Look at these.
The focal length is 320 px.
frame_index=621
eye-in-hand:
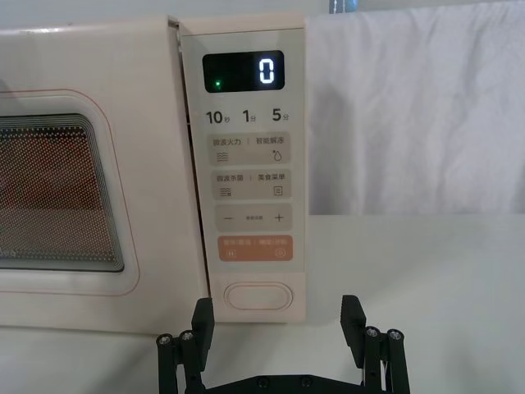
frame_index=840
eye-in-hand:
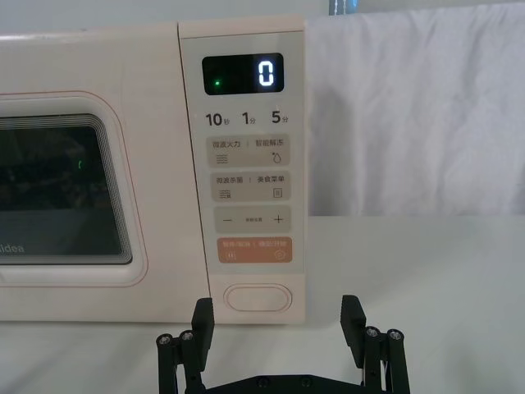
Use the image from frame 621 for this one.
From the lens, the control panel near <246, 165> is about 9 inches away.
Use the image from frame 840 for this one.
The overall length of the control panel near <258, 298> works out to 9 inches.
